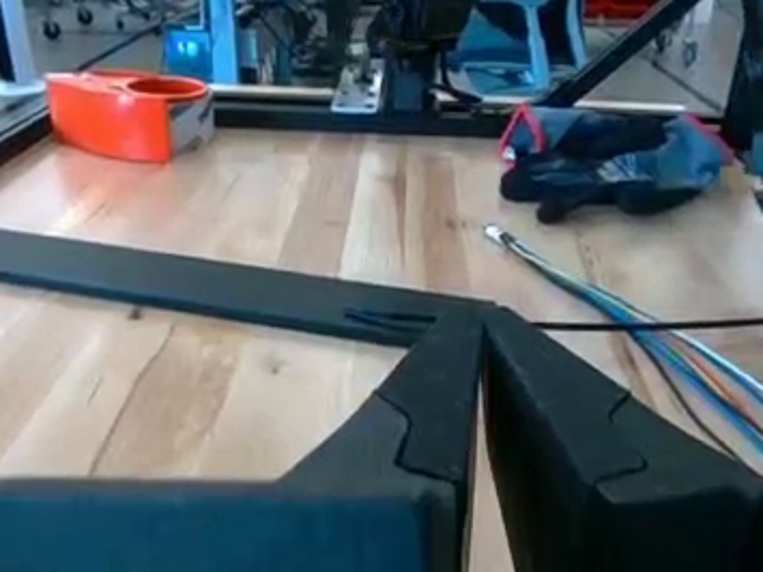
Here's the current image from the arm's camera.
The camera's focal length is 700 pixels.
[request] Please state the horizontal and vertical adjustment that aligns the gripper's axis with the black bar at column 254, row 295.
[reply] Left 11.1 centimetres, down 13.7 centimetres.
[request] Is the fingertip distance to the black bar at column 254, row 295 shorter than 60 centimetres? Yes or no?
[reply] Yes.
